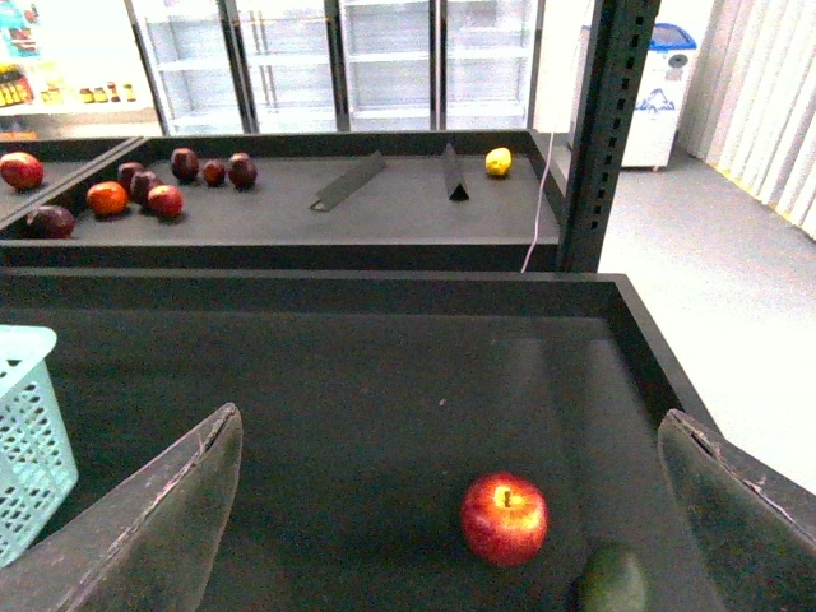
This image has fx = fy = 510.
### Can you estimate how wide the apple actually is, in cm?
I'd estimate 8.1cm.

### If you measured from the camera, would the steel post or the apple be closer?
the apple

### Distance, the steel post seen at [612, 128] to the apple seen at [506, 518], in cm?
About 52.9cm.

